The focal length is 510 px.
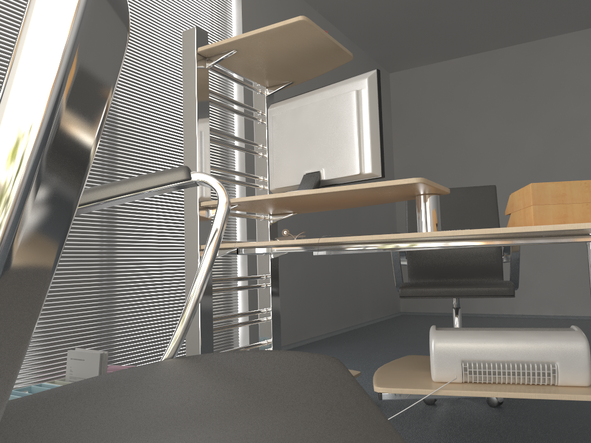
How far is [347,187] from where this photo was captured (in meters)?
1.58

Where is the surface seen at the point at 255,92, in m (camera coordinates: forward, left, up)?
(2.33, 0.18, 0.59)

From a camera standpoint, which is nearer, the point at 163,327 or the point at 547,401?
the point at 547,401

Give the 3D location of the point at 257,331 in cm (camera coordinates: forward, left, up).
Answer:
(362, 27, -78)

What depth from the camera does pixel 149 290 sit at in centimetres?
288

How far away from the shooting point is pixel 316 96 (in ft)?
6.18

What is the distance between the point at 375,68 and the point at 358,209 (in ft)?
6.00

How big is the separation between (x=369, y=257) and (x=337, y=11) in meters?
2.48

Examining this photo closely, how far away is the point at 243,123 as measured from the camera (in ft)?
12.0

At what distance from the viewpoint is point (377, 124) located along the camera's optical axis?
173 centimetres

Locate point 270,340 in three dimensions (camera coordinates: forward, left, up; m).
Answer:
(2.25, 0.11, -0.52)

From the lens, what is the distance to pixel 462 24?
5.13 metres

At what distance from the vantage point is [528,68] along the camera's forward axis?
5591mm

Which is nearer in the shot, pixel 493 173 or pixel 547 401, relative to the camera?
pixel 547 401

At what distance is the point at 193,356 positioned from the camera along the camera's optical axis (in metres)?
0.63

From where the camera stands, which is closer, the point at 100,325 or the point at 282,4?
the point at 100,325

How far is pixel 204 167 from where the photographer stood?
1936 mm

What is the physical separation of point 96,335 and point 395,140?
183 inches

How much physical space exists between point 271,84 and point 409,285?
3.60 ft

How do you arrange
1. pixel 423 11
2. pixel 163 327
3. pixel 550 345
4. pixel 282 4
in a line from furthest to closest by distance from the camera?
pixel 423 11 > pixel 282 4 > pixel 163 327 > pixel 550 345

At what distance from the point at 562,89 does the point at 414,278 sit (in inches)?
150

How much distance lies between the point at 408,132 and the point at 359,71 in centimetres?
110

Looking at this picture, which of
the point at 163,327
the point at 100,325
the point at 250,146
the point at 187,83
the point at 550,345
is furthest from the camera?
the point at 250,146
